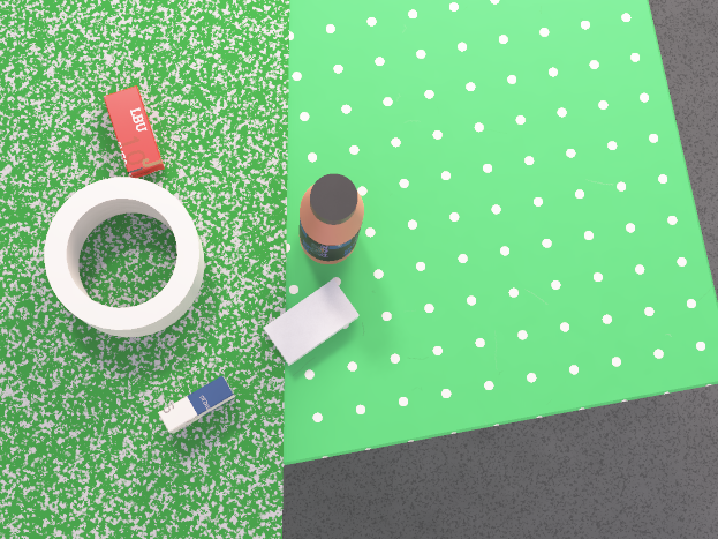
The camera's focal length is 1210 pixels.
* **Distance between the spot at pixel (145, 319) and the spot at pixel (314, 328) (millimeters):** 120
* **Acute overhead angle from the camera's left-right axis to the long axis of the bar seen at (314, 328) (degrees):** 36
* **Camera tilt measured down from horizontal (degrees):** 80
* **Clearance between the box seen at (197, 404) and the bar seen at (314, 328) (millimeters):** 43
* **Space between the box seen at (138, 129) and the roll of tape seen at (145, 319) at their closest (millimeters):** 9
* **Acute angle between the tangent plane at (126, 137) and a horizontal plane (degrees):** 0
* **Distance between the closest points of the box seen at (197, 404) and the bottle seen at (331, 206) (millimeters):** 107
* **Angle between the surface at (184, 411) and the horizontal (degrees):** 0
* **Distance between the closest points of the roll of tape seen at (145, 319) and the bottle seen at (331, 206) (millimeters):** 70
